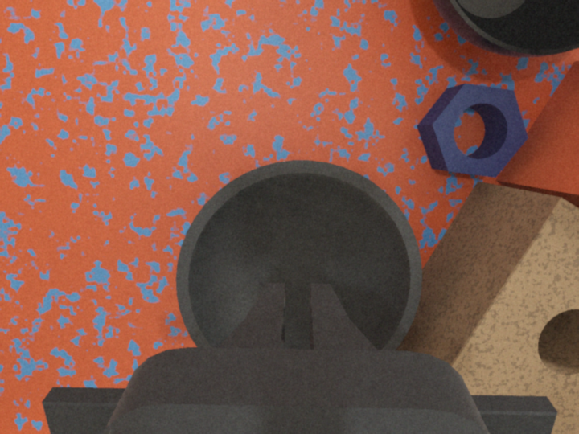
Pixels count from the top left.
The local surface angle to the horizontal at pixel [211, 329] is 80 degrees.
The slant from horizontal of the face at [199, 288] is 74 degrees.
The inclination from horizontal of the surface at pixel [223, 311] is 56 degrees.
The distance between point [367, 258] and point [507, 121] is 8.7 cm.
